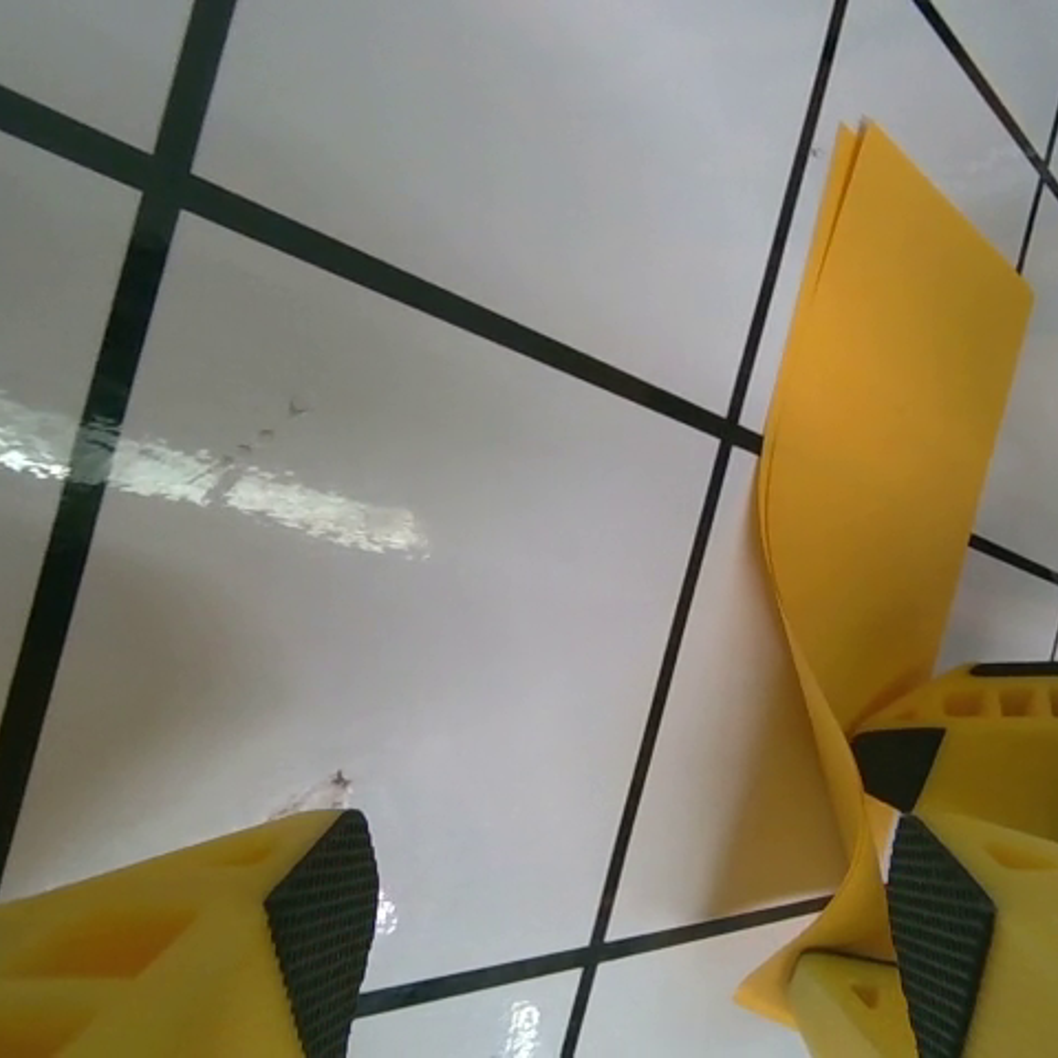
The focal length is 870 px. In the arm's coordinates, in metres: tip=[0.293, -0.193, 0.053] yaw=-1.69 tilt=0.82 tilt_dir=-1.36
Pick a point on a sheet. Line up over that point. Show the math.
Sheet: pixel (889, 441)
Going straight down, the gripper lands at: (410, 725)
Error right in the image: about 0.125 m
Error up in the image: about 0.030 m
Image right, in the arm's axes = (cos(yaw), sin(yaw)) = (cos(-1.69), sin(-1.69)) = (-0.119, -0.993)
Image up, in the arm's axes = (-sin(yaw), cos(yaw)) = (0.993, -0.119)
Move = error right * image right + error up * image up = 0.125 * (-0.119, -0.993) + 0.030 * (0.993, -0.119) = (0.015, -0.128) m
Goal = tip + move = (0.293, -0.193) + (0.015, -0.128) = (0.308, -0.321) m
Length of the move = sqrt(0.015^2 + (-0.128)^2) = 0.129 m
Lined up already (within 0.02 m)? 0.129 >= 0.02, so no
